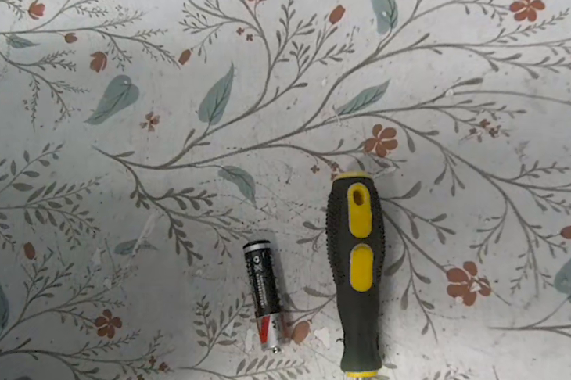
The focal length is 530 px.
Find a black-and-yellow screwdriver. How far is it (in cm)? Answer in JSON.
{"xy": [356, 224], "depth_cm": 22.7}
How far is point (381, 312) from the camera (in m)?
0.244
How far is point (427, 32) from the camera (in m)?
0.261
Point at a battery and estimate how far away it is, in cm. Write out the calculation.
Pixel: (256, 252)
Opposite edges: (256, 241), (275, 351)
Apparent size = √((275 − 256)² + (351 − 241)²) = 112 px
Physical size ≈ 4.8 cm
Depth = focal length × physical size / apparent size = 530 × 4.8 / 112 = 22.7 cm
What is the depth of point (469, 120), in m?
0.250
